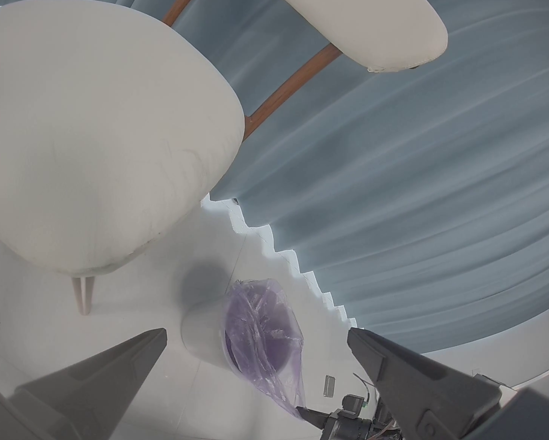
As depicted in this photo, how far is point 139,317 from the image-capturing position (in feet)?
1.271

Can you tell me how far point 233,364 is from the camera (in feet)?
1.107

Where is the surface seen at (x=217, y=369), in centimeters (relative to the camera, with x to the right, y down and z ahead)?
(-17.4, 47.5, 49.7)

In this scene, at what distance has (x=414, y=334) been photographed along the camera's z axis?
1181 millimetres

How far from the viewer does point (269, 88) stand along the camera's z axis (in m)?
0.470

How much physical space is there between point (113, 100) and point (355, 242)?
0.931 meters

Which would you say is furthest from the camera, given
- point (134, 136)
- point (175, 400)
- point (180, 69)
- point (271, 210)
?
point (271, 210)

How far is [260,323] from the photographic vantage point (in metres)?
0.454

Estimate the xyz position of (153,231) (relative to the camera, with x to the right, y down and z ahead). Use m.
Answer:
(-0.080, 0.007, 0.114)

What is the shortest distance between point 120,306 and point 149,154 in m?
0.457

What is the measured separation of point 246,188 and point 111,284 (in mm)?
538

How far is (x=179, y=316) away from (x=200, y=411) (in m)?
0.304

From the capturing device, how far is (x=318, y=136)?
1.845ft

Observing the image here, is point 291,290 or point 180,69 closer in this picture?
point 180,69

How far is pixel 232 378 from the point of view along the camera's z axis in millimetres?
510

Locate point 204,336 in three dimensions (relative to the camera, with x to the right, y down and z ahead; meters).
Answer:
(-0.159, 0.271, 0.386)

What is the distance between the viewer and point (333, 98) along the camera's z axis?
19.08 inches

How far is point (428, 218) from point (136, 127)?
0.904 metres

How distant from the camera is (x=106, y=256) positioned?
8.4cm

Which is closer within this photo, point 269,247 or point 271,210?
point 271,210

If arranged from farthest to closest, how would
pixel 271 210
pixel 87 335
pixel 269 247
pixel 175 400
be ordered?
1. pixel 269 247
2. pixel 271 210
3. pixel 175 400
4. pixel 87 335

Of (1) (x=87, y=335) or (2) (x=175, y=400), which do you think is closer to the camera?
(1) (x=87, y=335)

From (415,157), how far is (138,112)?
2.343ft
